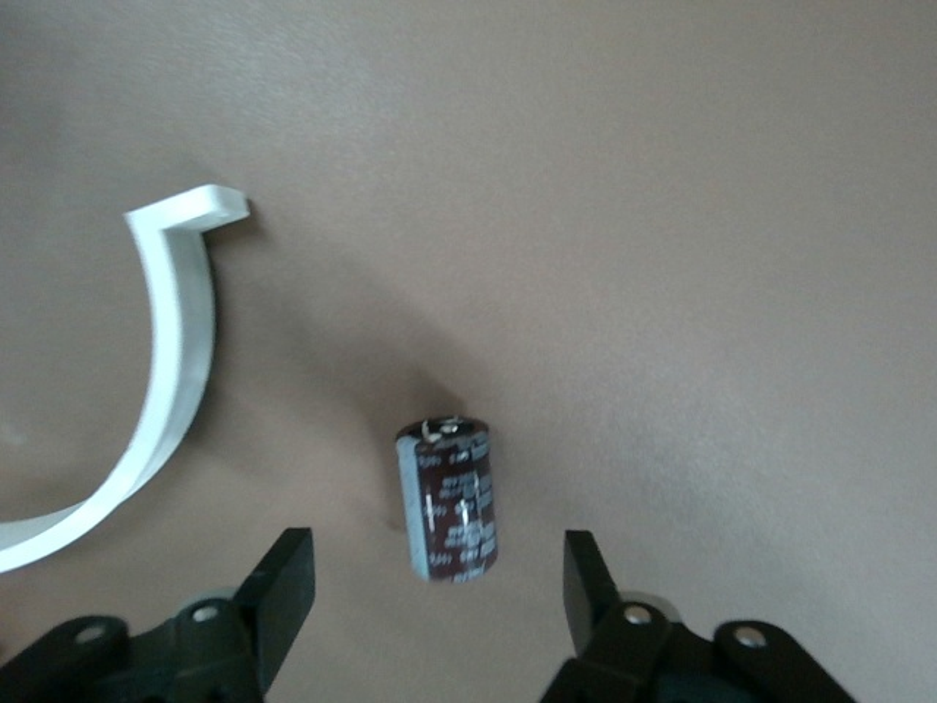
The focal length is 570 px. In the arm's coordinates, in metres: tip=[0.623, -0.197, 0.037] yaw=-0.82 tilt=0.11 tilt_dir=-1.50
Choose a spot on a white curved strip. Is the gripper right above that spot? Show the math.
White curved strip: at (161, 381)
Going straight down, the gripper lands at: (436, 547)
Error right in the picture ~ -0.078 m
Error up in the picture ~ 0.056 m
Picture right, in the arm's axes = (cos(yaw), sin(yaw)) = (cos(-0.82), sin(-0.82)) = (0.682, -0.731)
Picture up, in the arm's axes = (-sin(yaw), cos(yaw)) = (0.731, 0.682)
Move = error right * picture right + error up * picture up = -0.078 * (0.682, -0.731) + 0.056 * (0.731, 0.682) = (-0.012, 0.095) m
Goal = tip + move = (0.623, -0.197) + (-0.012, 0.095) = (0.611, -0.102) m
Length of the move = sqrt((-0.012)**2 + 0.095**2) = 0.096 m
Lined up (within 0.02 m)? 0.096 >= 0.02, so no
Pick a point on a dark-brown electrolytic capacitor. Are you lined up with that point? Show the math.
Dark-brown electrolytic capacitor: at (451, 500)
Going straight down, the gripper lands at: (436, 547)
Error right in the picture ~ 0.005 m
Error up in the picture ~ 0.016 m
Picture right, in the arm's axes = (cos(yaw), sin(yaw)) = (cos(-0.82), sin(-0.82)) = (0.682, -0.731)
Picture up, in the arm's axes = (-sin(yaw), cos(yaw)) = (0.731, 0.682)
Move = error right * picture right + error up * picture up = 0.005 * (0.682, -0.731) + 0.016 * (0.731, 0.682) = (0.015, 0.007) m
Goal = tip + move = (0.623, -0.197) + (0.015, 0.007) = (0.638, -0.190) m
Length of the move = sqrt(0.015**2 + 0.007**2) = 0.017 m
Lined up (within 0.02 m)? 0.017 < 0.02, so yes
